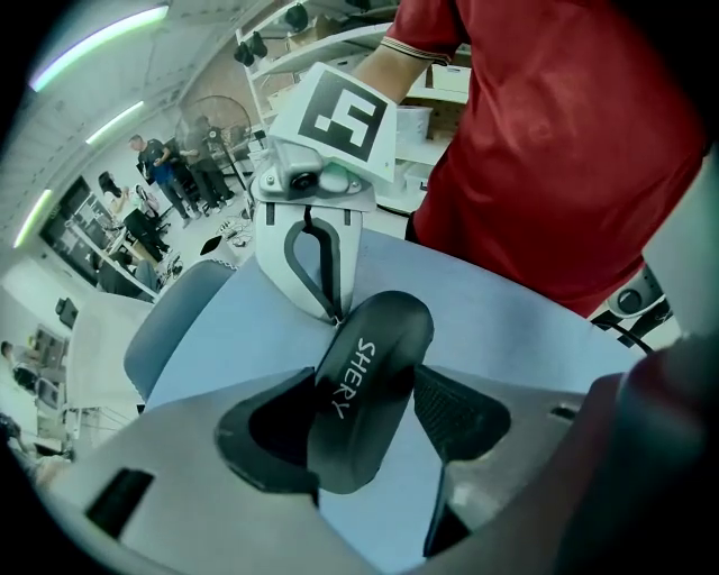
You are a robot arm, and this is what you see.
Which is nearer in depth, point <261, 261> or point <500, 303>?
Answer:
Point <261, 261>
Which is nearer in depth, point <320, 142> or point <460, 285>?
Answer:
Point <320, 142>
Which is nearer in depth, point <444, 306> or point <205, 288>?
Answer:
Point <444, 306>
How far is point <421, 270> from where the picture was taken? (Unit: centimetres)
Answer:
20.2cm
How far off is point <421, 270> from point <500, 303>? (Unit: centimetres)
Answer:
10.8cm
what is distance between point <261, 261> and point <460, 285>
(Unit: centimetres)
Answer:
20.8cm
